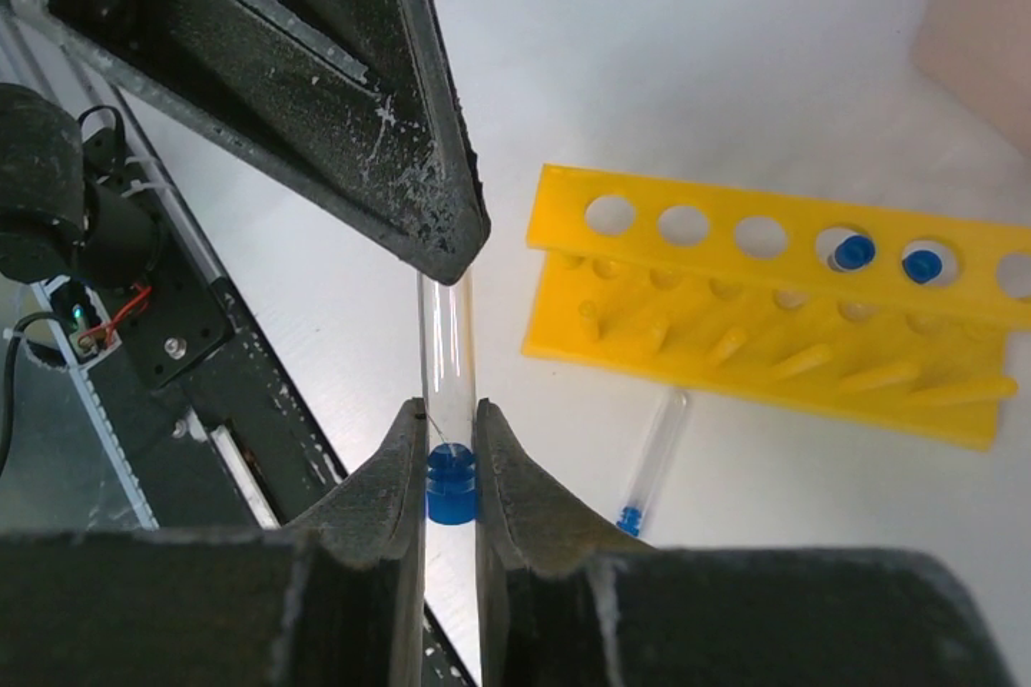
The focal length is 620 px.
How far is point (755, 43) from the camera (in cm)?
36.4
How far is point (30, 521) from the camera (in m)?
0.412
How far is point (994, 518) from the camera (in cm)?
29.4
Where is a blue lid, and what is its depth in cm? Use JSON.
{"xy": [453, 461], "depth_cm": 13.7}
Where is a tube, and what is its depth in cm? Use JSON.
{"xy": [444, 301], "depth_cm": 14.0}
